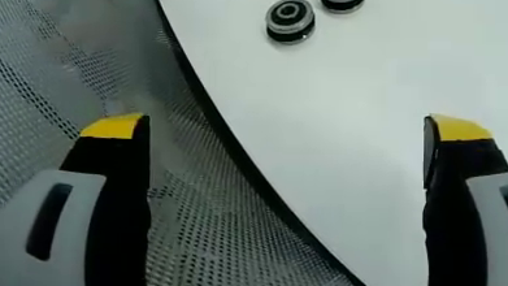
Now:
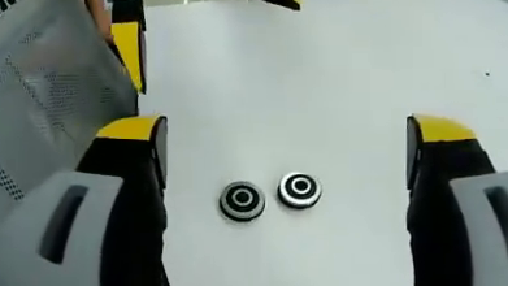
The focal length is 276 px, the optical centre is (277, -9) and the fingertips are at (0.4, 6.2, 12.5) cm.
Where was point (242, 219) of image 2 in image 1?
[295, 33]
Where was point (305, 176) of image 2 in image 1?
out of view
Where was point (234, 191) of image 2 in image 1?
[278, 9]
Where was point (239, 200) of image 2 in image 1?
[285, 14]
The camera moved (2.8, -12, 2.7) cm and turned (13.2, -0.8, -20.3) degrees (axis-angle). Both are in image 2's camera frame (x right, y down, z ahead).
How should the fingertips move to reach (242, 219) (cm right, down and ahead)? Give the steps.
Same point in image 1: (295, 33)
Lens distortion: too large to triangulate
Depth ≈ 19.0 cm
Right of the camera ≈ -3.3 cm
Down from the camera ≈ 21.2 cm
From the fingertips = (right, down, depth) − fingertips = (-3.3, 21.2, 19.0) − (0.4, 6.2, 12.5) = (-3.7, 15.0, 6.5) cm
Between the fingers? no
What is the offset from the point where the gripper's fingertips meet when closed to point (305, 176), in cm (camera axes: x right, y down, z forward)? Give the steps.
Same point in image 1: out of view, so can't triangulate
Depth ≈ 23.5 cm
Right of the camera ≈ 2.9 cm
Down from the camera ≈ 18.9 cm
From the fingertips = (right, down, depth) − fingertips = (2.9, 18.9, 23.5) − (0.4, 6.2, 12.5) = (2.5, 12.7, 11.0) cm
Between the fingers? no
